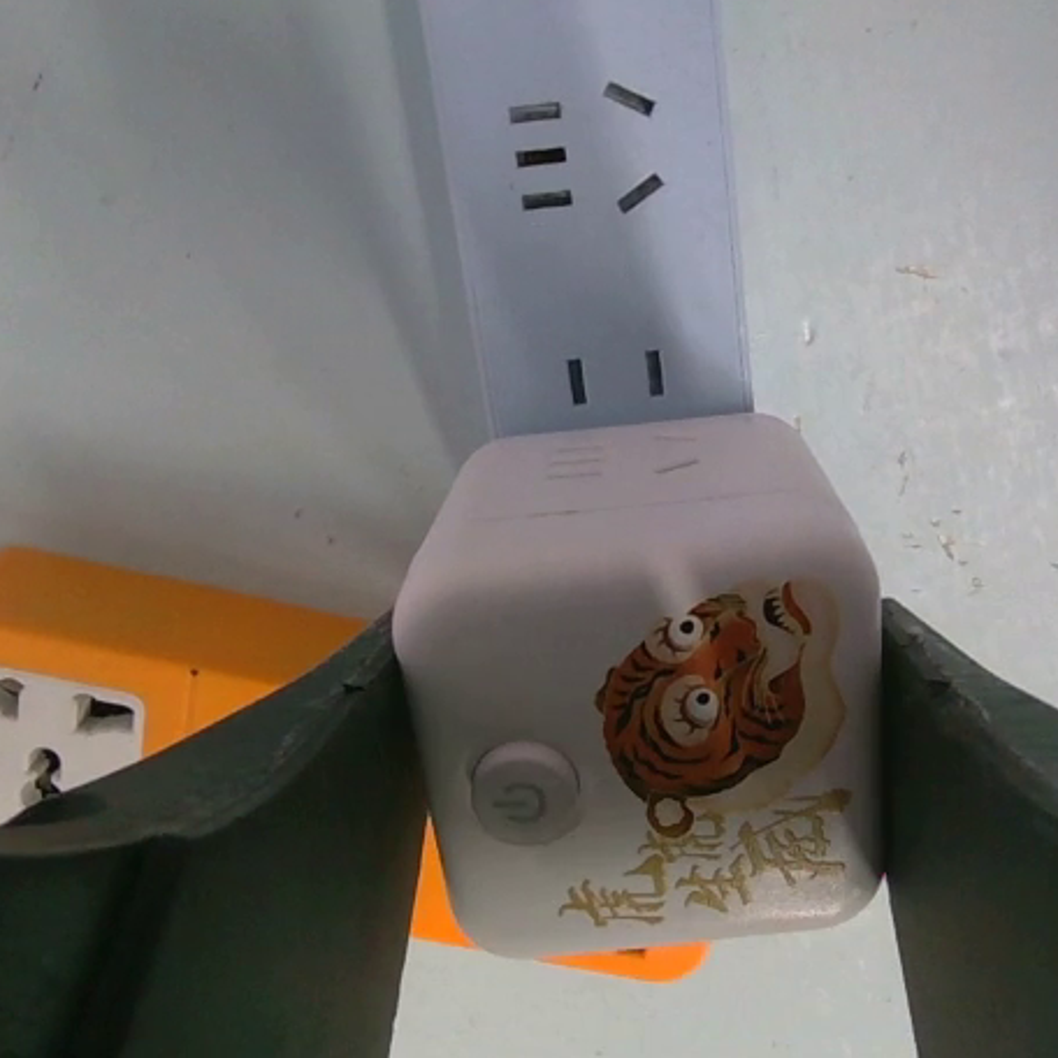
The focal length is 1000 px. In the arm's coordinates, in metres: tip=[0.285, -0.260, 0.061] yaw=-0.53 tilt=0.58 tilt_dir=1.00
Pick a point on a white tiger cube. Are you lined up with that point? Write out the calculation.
White tiger cube: at (643, 745)
Spot straight below the gripper: (660, 630)
Offset right in the picture ~ -0.003 m
Offset up in the picture ~ 0.001 m
Picture right, in the arm's axes = (cos(yaw), sin(yaw)) = (cos(-0.53), sin(-0.53)) = (0.863, -0.506)
Picture up, in the arm's axes = (-sin(yaw), cos(yaw)) = (0.506, 0.863)
Move = offset right * picture right + offset up * picture up = -0.003 * (0.863, -0.506) + 0.001 * (0.506, 0.863) = (-0.002, 0.002) m
Target = tip + move = (0.285, -0.260) + (-0.002, 0.002) = (0.283, -0.258) m
Length of the move = sqrt((-0.002)**2 + 0.002**2) = 0.003 m
Lined up (within 0.02 m)? 0.003 < 0.02, so yes
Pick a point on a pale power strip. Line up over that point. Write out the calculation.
Pale power strip: at (574, 177)
Spot straight below the gripper: (660, 630)
Offset right in the picture ~ -0.012 m
Offset up in the picture ~ 0.065 m
Picture right, in the arm's axes = (cos(yaw), sin(yaw)) = (cos(-0.53), sin(-0.53)) = (0.863, -0.506)
Picture up, in the arm's axes = (-sin(yaw), cos(yaw)) = (0.506, 0.863)
Move = offset right * picture right + offset up * picture up = -0.012 * (0.863, -0.506) + 0.065 * (0.506, 0.863) = (0.023, 0.062) m
Target = tip + move = (0.285, -0.260) + (0.023, 0.062) = (0.308, -0.198) m
Length of the move = sqrt(0.023**2 + 0.062**2) = 0.066 m
Lined up before moving (within 0.02 m)? 0.066 >= 0.02, so no
